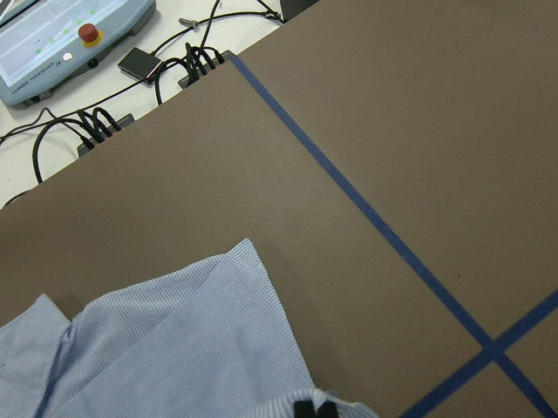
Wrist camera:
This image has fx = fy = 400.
What's the z-distance of the spot at pixel (x=25, y=274) from the camera? I need it in centimeters. Answer in JSON.
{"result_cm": 41.0}
The spot at pixel (x=248, y=304) is how far from the spot at pixel (x=330, y=201)? I need it in centimeters. Answer in JSON.
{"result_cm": 12.2}
how far away is the spot at pixel (x=500, y=335) from the camera in this shot
I need it in centimeters. Answer in JSON.
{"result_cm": 30.9}
please estimate depth for the spot at pixel (x=44, y=198)
I need it in centimeters. Answer in JSON.
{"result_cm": 44.6}
What distance separates the spot at pixel (x=518, y=221) from the camera? I need it in centimeters. Answer in JSON.
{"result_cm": 34.2}
